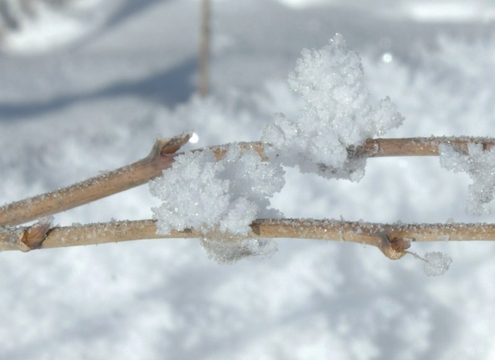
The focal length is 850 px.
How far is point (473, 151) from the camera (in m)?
0.145
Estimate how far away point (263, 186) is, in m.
0.145
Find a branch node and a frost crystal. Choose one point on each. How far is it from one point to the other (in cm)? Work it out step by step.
Branch node: at (168, 145), depth ≈ 15.3 cm
Frost crystal: at (330, 114), depth ≈ 14.9 cm
Difference across the image ≈ 2.9 cm
Depth difference = 15.3 - 14.9 = 0.4 cm
Distance = sqrt(difference across the image^2 + depth difference^2) = sqrt(2.9^2 + 0.4^2) = 2.9 cm
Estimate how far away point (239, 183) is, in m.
0.146
